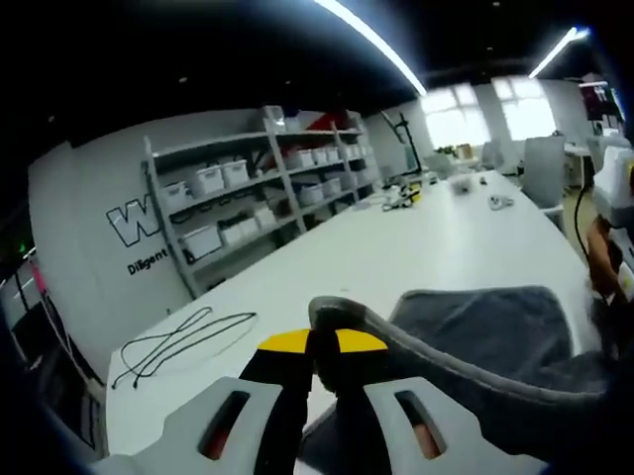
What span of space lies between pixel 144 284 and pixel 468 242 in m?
2.964

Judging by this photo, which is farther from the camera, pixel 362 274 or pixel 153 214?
pixel 153 214

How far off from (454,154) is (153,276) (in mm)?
5308

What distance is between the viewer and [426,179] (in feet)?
4.621

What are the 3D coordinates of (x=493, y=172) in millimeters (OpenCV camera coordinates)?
(1425, -527, 1227)

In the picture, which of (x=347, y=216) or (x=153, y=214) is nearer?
(x=347, y=216)

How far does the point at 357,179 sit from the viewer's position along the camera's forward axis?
4.657m

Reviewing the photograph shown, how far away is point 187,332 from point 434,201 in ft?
4.064

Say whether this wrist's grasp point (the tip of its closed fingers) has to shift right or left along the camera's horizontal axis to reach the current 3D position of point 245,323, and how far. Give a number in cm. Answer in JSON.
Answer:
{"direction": "left", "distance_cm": 19.4}

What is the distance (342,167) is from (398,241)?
410.5 cm

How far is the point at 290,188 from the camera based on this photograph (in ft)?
9.080

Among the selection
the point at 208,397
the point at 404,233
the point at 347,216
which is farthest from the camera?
the point at 347,216

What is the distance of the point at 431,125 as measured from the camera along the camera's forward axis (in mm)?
4541

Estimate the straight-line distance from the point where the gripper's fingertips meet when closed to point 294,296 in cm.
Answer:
45.4

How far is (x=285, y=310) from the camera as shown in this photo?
500 mm

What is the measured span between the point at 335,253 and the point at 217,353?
52.4cm

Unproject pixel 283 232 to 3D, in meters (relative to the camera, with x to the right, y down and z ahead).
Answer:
(-0.591, -0.076, 3.347)

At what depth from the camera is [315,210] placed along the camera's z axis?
3.906 meters

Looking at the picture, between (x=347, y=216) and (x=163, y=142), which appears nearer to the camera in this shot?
(x=347, y=216)

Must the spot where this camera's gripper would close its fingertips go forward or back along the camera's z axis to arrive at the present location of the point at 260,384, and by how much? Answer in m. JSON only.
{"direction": "back", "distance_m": 0.066}

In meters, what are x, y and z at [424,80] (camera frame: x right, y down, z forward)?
(2.818, -4.234, 3.987)

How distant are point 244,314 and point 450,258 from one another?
1.868ft

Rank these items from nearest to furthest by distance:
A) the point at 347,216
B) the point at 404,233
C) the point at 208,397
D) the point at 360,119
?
the point at 208,397 → the point at 404,233 → the point at 347,216 → the point at 360,119

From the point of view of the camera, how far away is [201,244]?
84.46 inches

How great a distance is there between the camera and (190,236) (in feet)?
6.693

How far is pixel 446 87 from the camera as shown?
376.9cm

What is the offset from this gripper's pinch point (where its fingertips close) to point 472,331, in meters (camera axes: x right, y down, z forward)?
(0.228, 0.090, 0.104)
